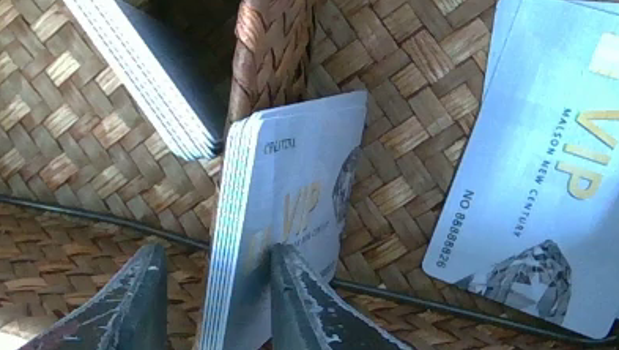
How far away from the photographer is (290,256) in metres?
0.13

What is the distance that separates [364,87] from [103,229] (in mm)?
98

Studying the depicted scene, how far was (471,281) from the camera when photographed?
0.20 metres

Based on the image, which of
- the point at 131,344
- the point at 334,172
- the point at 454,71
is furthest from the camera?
the point at 454,71

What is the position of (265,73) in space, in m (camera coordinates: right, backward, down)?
(-0.010, -0.141, -0.021)

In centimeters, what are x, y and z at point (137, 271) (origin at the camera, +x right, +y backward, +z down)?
(-3.1, -11.9, 1.7)

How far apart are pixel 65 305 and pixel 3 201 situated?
0.08m

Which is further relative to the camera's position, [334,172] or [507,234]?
[507,234]

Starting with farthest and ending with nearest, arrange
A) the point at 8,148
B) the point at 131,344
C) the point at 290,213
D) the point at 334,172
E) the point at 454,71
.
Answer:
the point at 8,148
the point at 454,71
the point at 334,172
the point at 290,213
the point at 131,344

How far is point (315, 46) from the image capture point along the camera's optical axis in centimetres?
20.4

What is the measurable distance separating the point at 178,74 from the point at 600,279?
5.15 inches

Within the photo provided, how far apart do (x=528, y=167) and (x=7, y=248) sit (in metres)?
0.15

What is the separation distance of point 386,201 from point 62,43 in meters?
0.12

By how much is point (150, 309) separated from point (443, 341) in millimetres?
103

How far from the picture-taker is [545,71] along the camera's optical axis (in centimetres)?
19.0

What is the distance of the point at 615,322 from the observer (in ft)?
0.65

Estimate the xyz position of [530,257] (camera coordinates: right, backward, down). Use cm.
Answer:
(6.1, -19.9, 2.3)

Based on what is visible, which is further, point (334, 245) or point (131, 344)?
point (334, 245)

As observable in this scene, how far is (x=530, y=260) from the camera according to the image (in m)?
0.20

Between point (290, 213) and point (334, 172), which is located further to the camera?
point (334, 172)

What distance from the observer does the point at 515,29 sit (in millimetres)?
191

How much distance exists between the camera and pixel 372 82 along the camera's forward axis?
20.4 centimetres

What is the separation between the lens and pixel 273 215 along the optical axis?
0.450 ft
